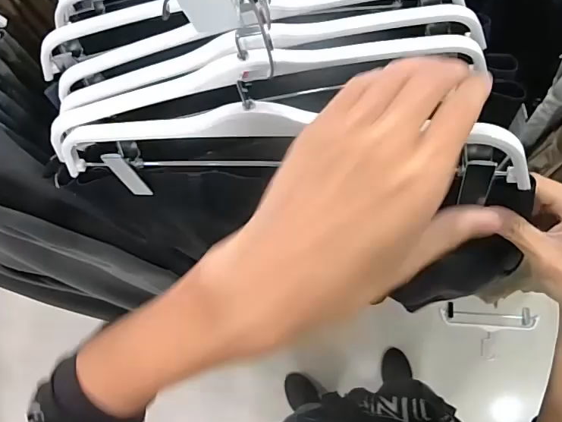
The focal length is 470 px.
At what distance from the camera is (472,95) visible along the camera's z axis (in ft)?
0.689

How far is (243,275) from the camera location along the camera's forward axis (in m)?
0.205

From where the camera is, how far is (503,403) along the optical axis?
4.943ft

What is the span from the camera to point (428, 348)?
1510 millimetres

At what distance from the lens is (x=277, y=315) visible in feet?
0.651

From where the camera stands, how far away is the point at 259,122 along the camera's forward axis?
28.1cm

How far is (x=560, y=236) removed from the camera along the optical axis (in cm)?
29.5

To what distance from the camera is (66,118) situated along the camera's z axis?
0.345m

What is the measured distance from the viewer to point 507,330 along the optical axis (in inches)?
58.03
